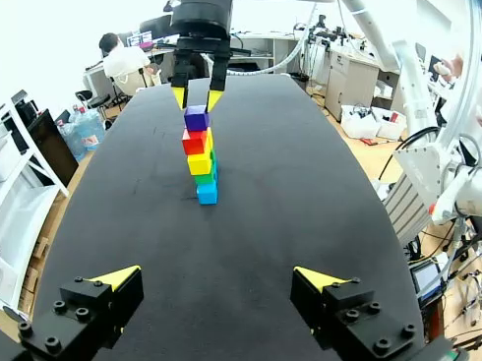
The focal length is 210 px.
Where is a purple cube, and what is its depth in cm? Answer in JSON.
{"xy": [197, 116], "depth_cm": 28.6}
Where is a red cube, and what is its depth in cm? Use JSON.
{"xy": [194, 140], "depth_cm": 29.8}
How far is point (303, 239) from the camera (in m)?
0.303
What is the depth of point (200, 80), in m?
0.799
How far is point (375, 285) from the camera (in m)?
0.228
